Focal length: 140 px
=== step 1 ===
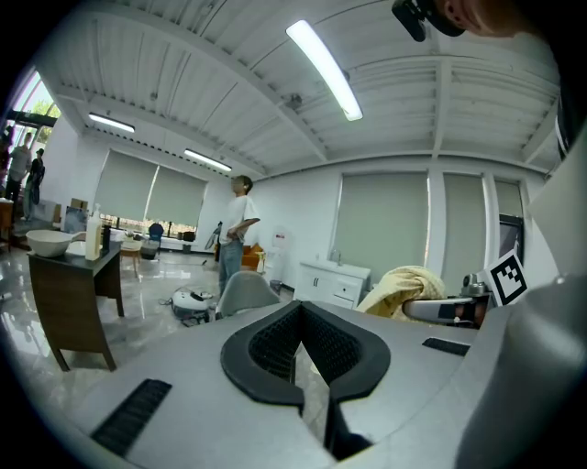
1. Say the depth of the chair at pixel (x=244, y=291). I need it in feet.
2.9 ft
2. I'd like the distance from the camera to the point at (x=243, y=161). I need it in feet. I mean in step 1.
10.1 ft
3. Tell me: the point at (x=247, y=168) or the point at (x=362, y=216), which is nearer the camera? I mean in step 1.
The point at (x=362, y=216)
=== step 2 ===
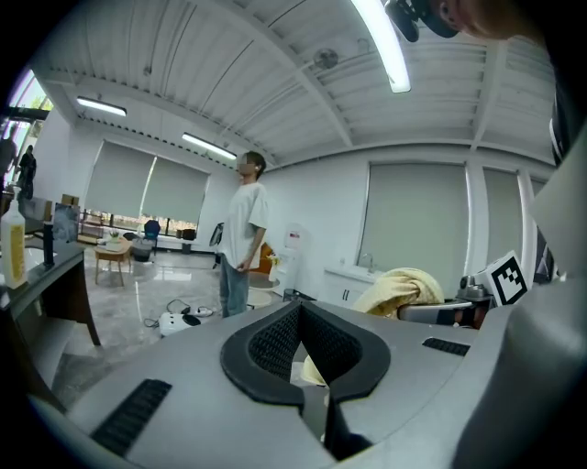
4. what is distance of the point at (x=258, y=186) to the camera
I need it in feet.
3.3 ft
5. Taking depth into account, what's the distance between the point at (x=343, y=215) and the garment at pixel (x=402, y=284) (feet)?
7.0 ft
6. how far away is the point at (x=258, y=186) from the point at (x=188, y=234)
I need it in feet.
12.3 ft
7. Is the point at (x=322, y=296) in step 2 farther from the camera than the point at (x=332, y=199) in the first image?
Nope
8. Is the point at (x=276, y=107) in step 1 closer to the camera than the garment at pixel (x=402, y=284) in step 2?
Nope
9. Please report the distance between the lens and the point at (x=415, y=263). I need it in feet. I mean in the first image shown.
5.6 ft
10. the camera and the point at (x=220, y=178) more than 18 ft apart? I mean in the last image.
Nope
